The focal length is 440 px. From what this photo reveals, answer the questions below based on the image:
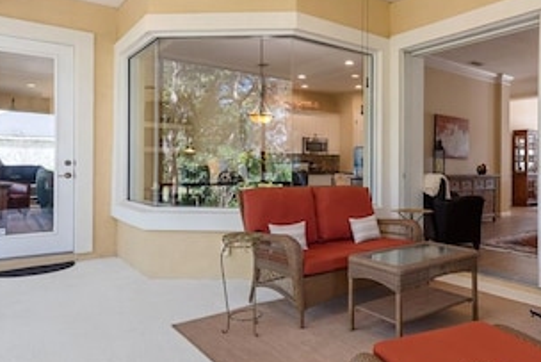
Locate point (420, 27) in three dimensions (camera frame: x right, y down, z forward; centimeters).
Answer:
(155, -156, 424)

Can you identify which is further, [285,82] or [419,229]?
[285,82]

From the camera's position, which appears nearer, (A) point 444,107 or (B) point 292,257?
(B) point 292,257

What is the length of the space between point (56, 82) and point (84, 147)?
73 centimetres

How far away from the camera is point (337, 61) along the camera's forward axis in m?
4.80

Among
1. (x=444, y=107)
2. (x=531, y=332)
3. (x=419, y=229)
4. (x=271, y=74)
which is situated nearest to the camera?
(x=531, y=332)

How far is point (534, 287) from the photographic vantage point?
10.8ft

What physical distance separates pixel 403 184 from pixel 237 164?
67.9 inches

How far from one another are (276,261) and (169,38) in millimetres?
2502

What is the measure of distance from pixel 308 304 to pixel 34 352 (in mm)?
1613

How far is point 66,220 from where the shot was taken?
5.34m

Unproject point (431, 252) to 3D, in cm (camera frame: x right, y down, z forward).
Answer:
(113, 49, 290)

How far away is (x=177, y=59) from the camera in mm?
4722

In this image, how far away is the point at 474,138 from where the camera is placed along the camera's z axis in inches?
311

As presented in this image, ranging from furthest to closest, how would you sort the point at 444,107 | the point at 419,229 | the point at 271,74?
the point at 444,107 > the point at 271,74 > the point at 419,229

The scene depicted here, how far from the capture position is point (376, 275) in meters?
2.65

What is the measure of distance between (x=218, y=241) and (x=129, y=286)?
2.69 ft

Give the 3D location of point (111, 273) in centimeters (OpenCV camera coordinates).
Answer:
(-144, 88, 469)

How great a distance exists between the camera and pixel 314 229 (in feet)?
12.2

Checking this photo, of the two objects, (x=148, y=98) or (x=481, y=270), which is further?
(x=148, y=98)

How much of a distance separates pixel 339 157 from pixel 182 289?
86.5 inches

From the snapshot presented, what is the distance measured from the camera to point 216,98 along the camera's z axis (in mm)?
4818

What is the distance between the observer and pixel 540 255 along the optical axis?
338 centimetres
